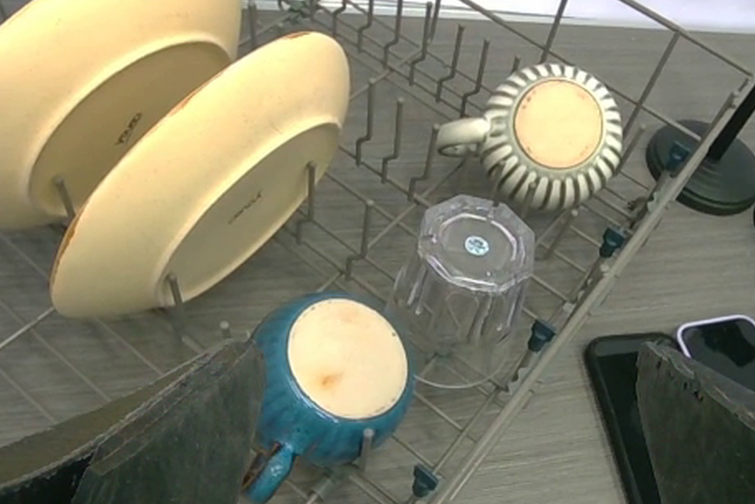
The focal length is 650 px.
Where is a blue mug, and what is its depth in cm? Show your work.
Pixel: (335, 357)
Endpoints: (327, 465), (337, 293)
Apparent size = sqrt((337 - 327)**2 + (465 - 293)**2) = 172 px
Real size ~ 8.2 cm
Depth = focal length * real size / apparent size = 650 * 8.2 / 172 = 31.0 cm
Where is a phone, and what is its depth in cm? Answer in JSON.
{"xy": [611, 357], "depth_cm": 46.5}
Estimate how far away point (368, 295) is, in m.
0.459
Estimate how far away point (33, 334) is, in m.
0.394
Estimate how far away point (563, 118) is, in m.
0.419
